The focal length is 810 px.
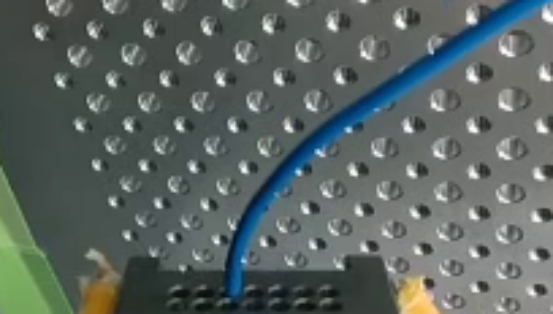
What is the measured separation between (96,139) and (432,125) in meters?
0.124

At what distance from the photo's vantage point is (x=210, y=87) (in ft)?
0.904

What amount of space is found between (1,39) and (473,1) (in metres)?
0.157

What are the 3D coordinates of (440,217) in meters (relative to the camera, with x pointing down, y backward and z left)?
(0.022, -0.294, -0.059)

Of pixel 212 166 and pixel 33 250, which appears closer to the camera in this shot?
pixel 212 166

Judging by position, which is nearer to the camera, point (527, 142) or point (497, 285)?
point (527, 142)

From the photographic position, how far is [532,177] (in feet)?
0.897

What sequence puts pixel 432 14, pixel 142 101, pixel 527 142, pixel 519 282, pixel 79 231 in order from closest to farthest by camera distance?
pixel 432 14, pixel 527 142, pixel 142 101, pixel 519 282, pixel 79 231

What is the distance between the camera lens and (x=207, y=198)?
1.034 feet

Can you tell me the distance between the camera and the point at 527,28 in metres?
0.237

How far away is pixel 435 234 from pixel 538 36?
0.090 meters

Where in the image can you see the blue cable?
(421, 71)

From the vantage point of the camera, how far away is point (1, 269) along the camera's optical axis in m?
0.378

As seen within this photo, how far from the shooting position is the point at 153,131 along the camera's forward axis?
0.295 m

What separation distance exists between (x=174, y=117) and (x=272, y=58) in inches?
1.86

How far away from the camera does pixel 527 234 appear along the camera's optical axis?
0.291 metres

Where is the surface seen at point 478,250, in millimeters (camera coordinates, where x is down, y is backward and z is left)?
(35, -305, -75)

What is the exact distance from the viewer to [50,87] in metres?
0.291
